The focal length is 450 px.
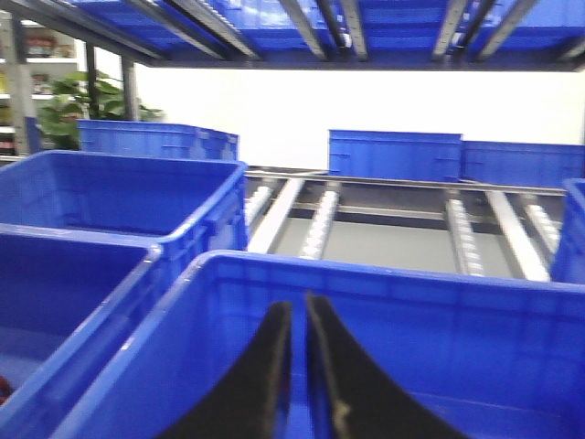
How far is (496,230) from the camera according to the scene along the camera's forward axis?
0.987m

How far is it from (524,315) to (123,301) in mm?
395

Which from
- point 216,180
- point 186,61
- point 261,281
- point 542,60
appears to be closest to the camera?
point 261,281

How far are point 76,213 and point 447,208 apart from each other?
0.805m

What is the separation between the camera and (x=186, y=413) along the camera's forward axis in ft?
0.223

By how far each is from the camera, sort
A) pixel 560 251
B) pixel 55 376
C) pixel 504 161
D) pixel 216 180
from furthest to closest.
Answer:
pixel 504 161
pixel 216 180
pixel 560 251
pixel 55 376

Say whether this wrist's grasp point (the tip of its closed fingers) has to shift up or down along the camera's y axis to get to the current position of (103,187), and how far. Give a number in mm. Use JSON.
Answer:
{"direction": "up", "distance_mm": 77}

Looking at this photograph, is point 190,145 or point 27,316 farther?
point 190,145

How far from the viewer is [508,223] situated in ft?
2.925

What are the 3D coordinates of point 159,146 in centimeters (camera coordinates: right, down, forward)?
(-48.2, -22.3, 158.5)

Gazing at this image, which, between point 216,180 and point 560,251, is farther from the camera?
point 216,180

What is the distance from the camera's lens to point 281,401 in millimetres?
80

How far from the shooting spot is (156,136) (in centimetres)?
157.6

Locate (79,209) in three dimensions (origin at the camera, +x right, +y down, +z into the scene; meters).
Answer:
(-0.447, 0.000, 0.929)

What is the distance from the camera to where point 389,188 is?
3.549ft

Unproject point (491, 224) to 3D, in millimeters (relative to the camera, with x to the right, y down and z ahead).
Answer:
(435, 32, 1003)

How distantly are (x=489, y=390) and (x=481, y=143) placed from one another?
1210mm

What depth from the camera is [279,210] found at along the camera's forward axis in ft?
3.186

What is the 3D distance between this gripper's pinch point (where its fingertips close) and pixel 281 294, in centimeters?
39.2

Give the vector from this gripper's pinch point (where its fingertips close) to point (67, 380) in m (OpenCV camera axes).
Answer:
(-0.193, 0.111, 0.263)

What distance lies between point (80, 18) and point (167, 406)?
1.804 metres

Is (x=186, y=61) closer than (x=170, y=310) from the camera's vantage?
No

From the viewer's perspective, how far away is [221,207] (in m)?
0.676

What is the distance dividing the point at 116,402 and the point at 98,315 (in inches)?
3.88

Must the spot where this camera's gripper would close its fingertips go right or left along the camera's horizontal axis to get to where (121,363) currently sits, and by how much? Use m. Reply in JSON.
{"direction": "left", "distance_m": 0.139}

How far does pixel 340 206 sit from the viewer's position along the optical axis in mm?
1117

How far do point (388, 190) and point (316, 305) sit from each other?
100.6 cm
